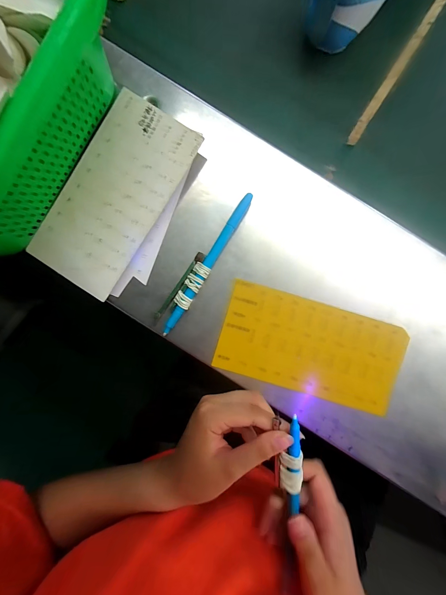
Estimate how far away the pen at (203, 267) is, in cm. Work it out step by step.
Edge pixels: (249, 193), (162, 335)
Physical span across the view: about 17.5 cm
Span in pixels = sqrt((249 - 162)^2 + (335 - 193)^2) = 167 px
Focal length: about 260 px
Distance from the camera = focal length * physical span / span in pixels = 260 * 17.5 / 167 = 27.2 cm
